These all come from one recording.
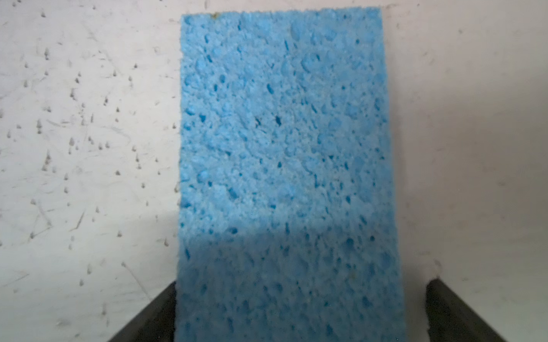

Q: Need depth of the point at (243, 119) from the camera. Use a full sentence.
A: Relative to the camera, the point at (243, 119) sits at a depth of 0.091 m.
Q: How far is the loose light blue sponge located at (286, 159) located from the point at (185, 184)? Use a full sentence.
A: The loose light blue sponge located at (286, 159) and the point at (185, 184) are 0.035 m apart.
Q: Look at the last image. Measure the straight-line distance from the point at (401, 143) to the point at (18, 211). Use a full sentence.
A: In the real scene, the point at (401, 143) and the point at (18, 211) are separated by 0.154 m, point to point.
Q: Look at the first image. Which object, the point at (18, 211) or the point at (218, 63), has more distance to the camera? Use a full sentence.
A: In terms of distance to the camera, between the point at (18, 211) and the point at (218, 63) the larger belongs to the point at (18, 211).
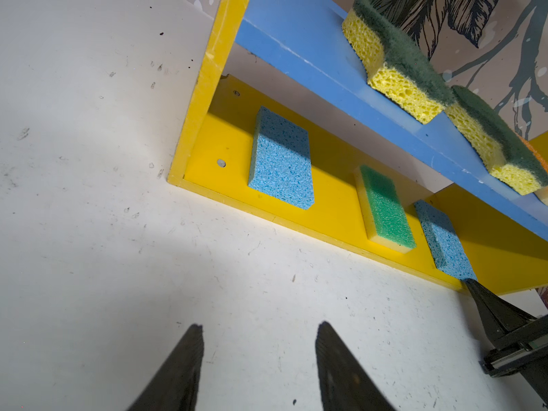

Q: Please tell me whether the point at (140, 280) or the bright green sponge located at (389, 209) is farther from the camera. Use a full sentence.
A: Of the point at (140, 280) and the bright green sponge located at (389, 209), the one sitting further away is the bright green sponge located at (389, 209).
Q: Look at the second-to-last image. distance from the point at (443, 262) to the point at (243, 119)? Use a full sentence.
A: The Euclidean distance from the point at (443, 262) to the point at (243, 119) measures 0.090 m.
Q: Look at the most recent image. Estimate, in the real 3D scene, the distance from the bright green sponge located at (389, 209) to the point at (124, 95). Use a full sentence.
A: The real-world distance between the bright green sponge located at (389, 209) and the point at (124, 95) is approximately 0.348 m.
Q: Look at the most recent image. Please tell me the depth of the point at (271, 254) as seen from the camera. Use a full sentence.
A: The point at (271, 254) has a depth from the camera of 0.231 m.
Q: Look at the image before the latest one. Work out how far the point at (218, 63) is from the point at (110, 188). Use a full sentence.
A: Measured in 3D, the distance from the point at (218, 63) to the point at (110, 188) is 0.064 m.
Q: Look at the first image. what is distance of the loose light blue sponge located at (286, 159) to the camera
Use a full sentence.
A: The camera's distance to the loose light blue sponge located at (286, 159) comes out to 0.088 m.
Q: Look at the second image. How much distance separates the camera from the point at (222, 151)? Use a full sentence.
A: Relative to the camera, the point at (222, 151) sits at a depth of 0.245 m.
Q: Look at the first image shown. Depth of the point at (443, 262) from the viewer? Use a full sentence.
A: The photo places the point at (443, 262) at a depth of 0.095 m.
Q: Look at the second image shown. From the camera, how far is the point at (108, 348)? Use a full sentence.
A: Seen from the camera, the point at (108, 348) lies at a depth of 0.134 m.
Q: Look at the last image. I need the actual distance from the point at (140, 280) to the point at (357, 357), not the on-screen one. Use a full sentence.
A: distance from the point at (140, 280) to the point at (357, 357) is roughly 0.205 m
